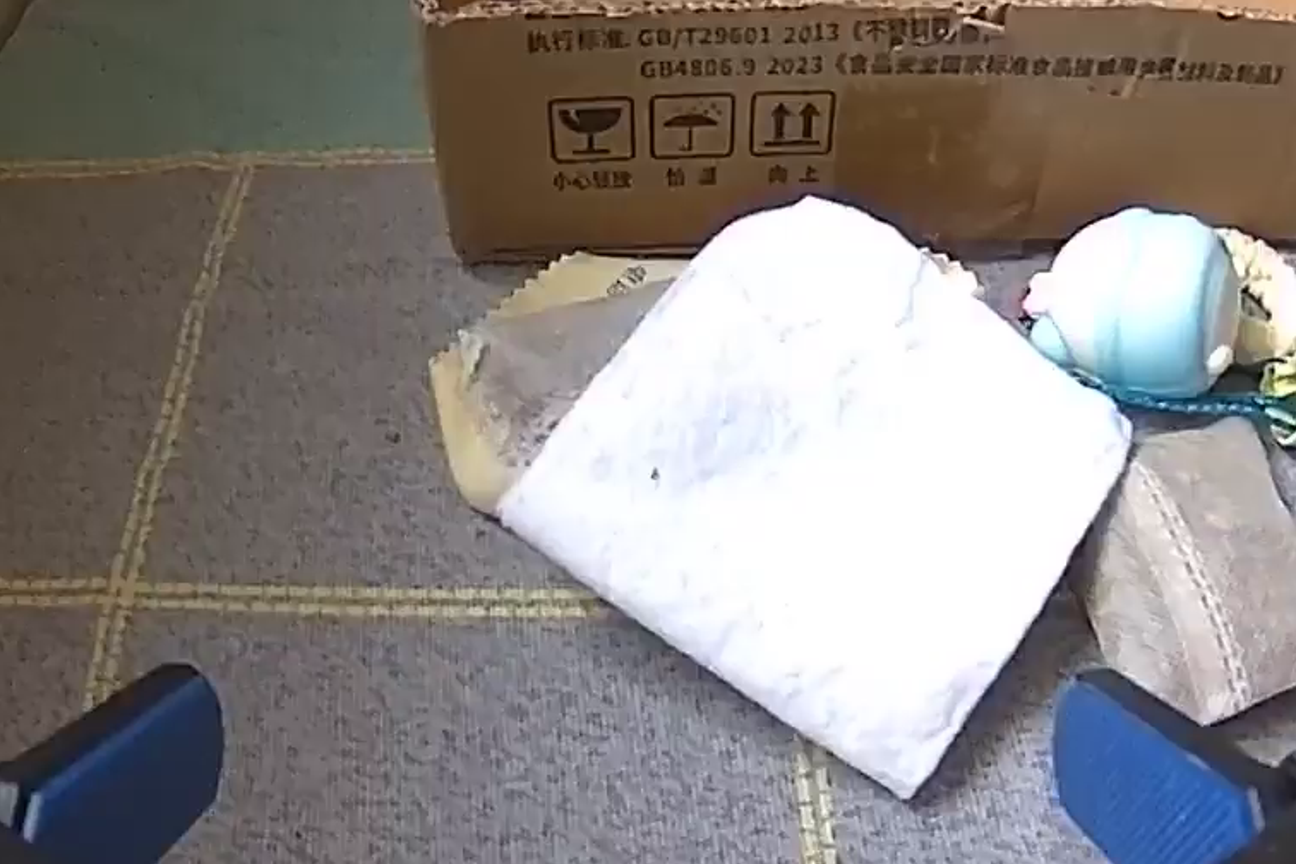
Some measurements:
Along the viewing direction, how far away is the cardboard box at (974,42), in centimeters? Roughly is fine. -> About 29 cm.
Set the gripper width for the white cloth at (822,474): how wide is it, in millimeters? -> About 101 mm.
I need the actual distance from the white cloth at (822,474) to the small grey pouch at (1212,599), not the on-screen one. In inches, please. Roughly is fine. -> About 3 in.
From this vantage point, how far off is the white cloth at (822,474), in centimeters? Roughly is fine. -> About 26 cm.
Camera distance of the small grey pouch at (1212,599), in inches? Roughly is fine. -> About 10 in.
